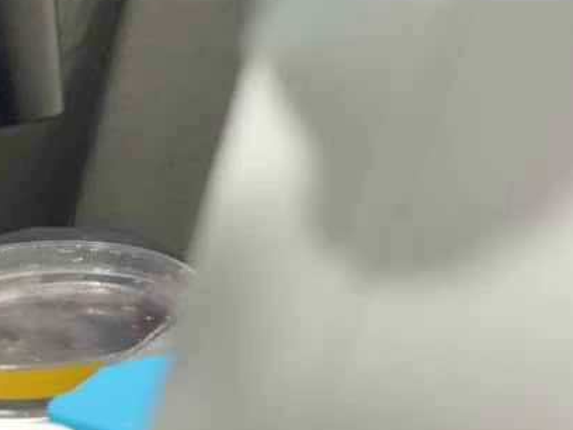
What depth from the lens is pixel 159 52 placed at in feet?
2.363

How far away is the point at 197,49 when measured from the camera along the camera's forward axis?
758mm

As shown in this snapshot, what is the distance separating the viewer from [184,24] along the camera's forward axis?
2.407ft

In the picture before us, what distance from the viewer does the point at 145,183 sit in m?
0.765

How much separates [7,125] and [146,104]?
0.615m

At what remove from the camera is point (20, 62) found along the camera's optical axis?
132mm

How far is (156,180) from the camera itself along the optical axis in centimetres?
77.5

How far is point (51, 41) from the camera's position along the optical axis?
13.9 cm

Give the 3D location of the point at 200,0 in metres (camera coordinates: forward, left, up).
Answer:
(0.739, 0.101, 0.250)

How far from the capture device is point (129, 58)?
69.6cm

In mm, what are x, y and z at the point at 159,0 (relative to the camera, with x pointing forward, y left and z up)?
(700, 141, 238)

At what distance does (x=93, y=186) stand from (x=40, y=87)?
600 mm

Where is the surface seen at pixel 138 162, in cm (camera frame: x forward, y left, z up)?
(74.7, 17.7, 6.3)

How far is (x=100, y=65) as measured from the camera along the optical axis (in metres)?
0.674
